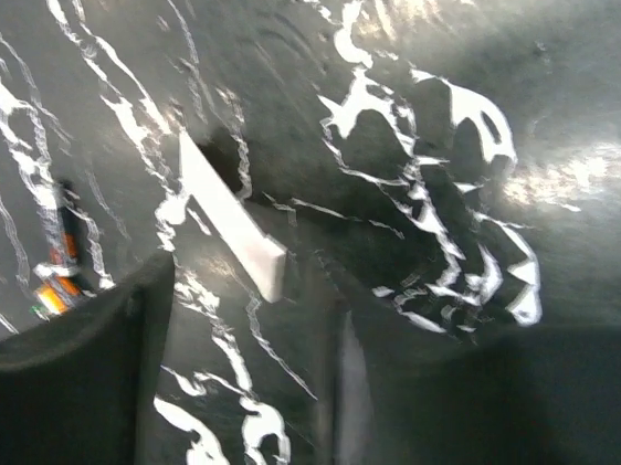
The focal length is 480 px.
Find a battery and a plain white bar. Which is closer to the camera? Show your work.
Battery: pixel (61, 224), depth ≈ 22.2 cm
Plain white bar: pixel (256, 249), depth ≈ 15.8 cm
Depths: 15.8 < 22.2
Closer to the camera: plain white bar
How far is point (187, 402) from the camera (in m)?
0.223
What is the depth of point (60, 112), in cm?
20.4
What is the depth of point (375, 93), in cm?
15.0
